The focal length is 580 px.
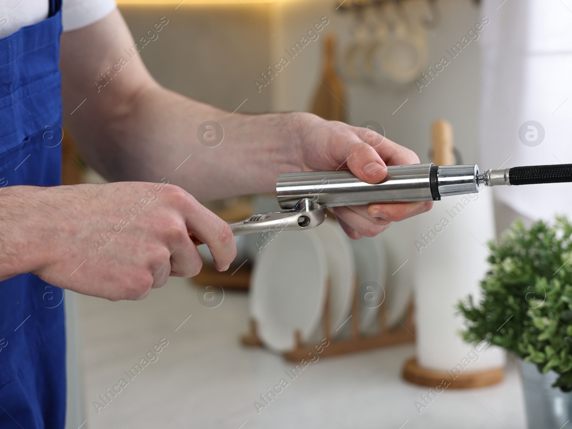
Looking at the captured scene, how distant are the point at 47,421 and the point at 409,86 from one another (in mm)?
1176

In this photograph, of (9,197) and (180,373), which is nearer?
(9,197)

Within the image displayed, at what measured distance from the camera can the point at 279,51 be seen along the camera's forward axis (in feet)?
7.27

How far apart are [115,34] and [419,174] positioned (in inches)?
14.4

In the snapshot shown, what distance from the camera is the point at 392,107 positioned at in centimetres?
154

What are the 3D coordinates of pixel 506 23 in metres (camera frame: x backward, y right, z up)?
(-1.02, 0.39, 0.34)

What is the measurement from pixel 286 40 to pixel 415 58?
2.69 feet

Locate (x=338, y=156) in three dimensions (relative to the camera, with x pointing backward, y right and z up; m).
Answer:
(-0.53, 0.05, 0.05)

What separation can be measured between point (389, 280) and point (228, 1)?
1490 mm

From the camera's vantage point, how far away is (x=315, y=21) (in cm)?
184

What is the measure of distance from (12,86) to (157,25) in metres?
1.84

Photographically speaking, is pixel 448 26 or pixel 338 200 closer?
pixel 338 200

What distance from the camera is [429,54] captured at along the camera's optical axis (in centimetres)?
138

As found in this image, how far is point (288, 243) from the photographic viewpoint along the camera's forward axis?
1.23 metres

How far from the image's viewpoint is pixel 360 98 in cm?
167

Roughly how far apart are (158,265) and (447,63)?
1.10 m

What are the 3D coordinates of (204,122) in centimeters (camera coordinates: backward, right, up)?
(-60, -8, 10)

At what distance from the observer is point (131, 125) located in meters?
0.63

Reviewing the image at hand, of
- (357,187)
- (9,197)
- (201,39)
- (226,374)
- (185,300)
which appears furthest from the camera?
(201,39)

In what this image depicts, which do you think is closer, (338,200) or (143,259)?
(143,259)

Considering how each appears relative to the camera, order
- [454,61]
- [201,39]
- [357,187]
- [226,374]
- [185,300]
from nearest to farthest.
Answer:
[357,187] → [226,374] → [454,61] → [185,300] → [201,39]

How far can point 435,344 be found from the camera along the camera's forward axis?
0.98 metres

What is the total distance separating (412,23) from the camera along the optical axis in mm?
1401
